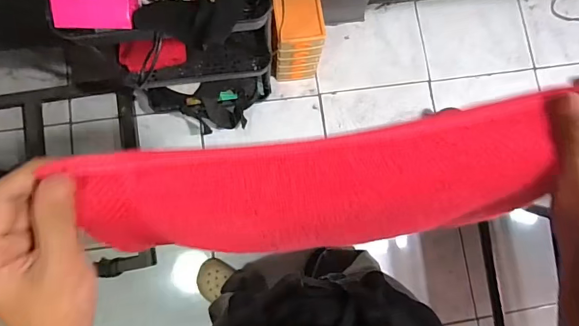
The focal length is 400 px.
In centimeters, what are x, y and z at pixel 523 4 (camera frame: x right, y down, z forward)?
(83.4, -56.4, 139.1)

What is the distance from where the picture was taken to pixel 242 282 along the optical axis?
1024 millimetres

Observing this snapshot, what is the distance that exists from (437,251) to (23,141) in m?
1.369

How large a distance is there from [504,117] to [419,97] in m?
1.142

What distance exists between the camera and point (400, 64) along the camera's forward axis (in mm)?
1357

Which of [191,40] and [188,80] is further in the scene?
[188,80]

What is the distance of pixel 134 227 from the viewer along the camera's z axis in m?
0.279

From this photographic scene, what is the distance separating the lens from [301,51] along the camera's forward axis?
1.133 meters

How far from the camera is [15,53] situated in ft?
4.230

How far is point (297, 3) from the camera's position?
1.072m

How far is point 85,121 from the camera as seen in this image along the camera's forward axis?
130.9 centimetres

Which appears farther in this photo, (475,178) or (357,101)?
(357,101)

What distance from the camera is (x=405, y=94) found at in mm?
1343

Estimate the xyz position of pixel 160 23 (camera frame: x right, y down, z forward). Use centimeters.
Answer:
(-23.2, -25.4, 73.8)

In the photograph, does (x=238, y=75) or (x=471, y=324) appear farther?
(x=471, y=324)

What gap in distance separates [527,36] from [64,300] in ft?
5.260

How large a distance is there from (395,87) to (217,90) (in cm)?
58.7

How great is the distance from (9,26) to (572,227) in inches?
59.41

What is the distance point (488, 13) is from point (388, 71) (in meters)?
0.434

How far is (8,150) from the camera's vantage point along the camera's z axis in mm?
1282

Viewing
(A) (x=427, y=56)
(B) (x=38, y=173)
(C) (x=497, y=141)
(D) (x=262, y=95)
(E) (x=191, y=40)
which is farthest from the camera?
(A) (x=427, y=56)

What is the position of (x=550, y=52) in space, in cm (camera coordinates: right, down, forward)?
(93.7, -39.5, 140.4)

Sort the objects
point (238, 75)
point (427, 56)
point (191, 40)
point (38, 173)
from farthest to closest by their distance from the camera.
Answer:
point (427, 56), point (238, 75), point (191, 40), point (38, 173)
